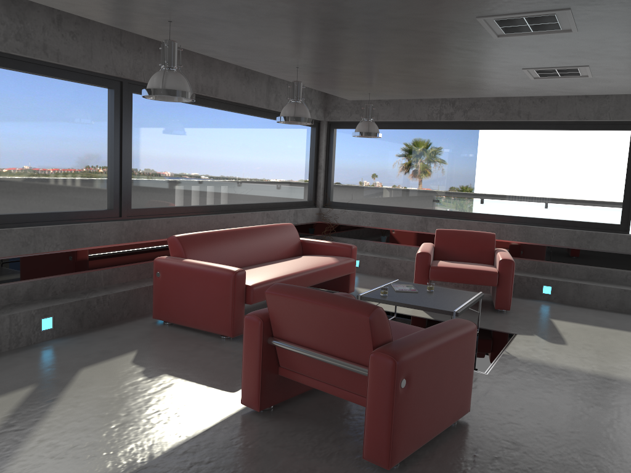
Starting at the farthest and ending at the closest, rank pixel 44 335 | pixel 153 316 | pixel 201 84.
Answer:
pixel 201 84, pixel 153 316, pixel 44 335

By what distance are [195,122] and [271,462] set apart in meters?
4.84

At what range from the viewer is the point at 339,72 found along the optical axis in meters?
5.78

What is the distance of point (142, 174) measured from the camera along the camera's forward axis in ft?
20.3

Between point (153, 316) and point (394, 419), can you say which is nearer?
point (394, 419)

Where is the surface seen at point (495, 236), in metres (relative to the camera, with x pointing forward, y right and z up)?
(7.42, 2.45, 0.00)

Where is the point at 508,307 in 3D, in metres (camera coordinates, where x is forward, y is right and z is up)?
(6.61, 2.34, -0.85)

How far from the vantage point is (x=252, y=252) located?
21.0ft

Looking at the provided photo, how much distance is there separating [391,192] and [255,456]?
21.3 ft

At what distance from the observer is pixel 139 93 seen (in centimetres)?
595

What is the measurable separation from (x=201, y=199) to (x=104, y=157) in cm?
158

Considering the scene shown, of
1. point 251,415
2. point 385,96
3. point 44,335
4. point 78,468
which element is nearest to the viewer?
point 78,468

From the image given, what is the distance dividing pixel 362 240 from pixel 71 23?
5.52m

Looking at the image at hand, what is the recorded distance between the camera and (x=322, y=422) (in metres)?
3.51

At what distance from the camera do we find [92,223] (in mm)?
5483

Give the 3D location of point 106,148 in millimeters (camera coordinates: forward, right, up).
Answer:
(5710, -2186, 924)

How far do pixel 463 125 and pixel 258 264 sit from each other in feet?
13.3

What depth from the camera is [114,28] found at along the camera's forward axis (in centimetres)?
547

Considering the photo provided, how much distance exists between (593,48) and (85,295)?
4917mm

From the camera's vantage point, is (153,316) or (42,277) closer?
(42,277)

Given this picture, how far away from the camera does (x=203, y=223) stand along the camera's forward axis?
6.93m

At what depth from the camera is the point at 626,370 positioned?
15.7 ft

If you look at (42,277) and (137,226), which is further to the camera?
(137,226)
